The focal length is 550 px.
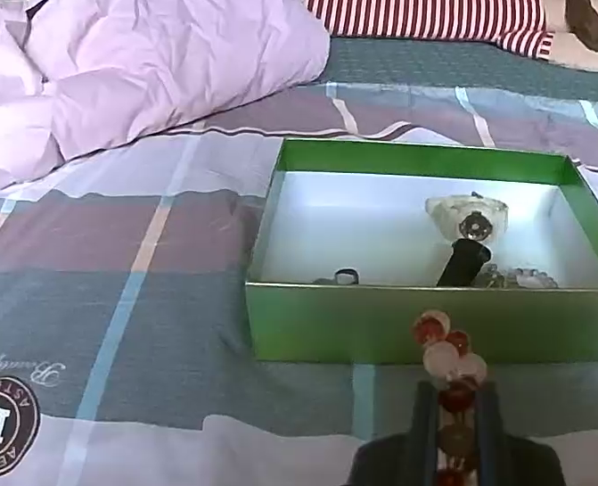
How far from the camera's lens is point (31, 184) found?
0.58 metres

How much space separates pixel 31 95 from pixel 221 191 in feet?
0.89

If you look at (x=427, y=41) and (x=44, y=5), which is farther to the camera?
(x=427, y=41)

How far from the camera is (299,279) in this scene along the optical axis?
17.54 inches

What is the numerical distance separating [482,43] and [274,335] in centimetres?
91.8

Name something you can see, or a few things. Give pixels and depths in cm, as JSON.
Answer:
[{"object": "green box", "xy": [541, 328], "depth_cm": 33.9}]

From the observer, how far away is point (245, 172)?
0.59m

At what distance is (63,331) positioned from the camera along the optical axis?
403 millimetres

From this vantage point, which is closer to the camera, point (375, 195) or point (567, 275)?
point (567, 275)

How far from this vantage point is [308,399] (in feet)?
1.14

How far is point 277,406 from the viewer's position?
0.35 m

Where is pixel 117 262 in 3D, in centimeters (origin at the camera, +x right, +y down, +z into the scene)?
(-16.5, 1.6, 47.3)

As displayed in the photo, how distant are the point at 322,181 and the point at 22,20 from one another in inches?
19.44

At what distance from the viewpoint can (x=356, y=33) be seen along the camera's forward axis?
3.392 feet

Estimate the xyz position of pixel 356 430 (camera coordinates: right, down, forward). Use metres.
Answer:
(0.032, 0.116, 0.328)

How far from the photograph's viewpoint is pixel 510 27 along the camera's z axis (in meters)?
0.99

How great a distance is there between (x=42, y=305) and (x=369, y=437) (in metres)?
0.29

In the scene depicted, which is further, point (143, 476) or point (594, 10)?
point (594, 10)
